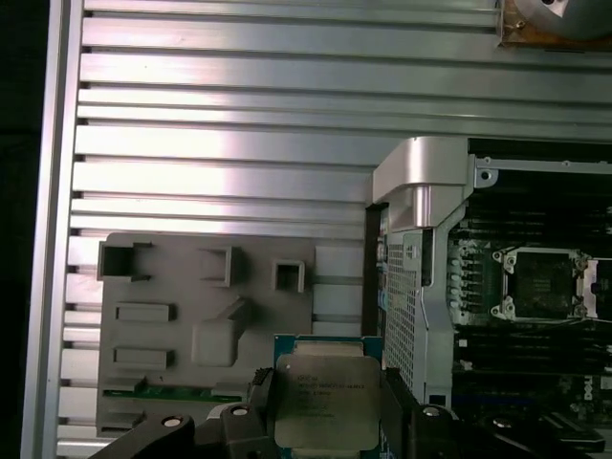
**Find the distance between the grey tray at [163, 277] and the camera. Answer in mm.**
I'd estimate 392 mm.

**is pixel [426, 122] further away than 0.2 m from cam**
yes

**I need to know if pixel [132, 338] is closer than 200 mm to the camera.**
no

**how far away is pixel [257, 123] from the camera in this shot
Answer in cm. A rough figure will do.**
It's 40 cm away.

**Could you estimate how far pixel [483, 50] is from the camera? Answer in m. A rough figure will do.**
0.41 m, roughly.

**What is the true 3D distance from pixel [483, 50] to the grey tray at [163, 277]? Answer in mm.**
The distance is about 421 mm.

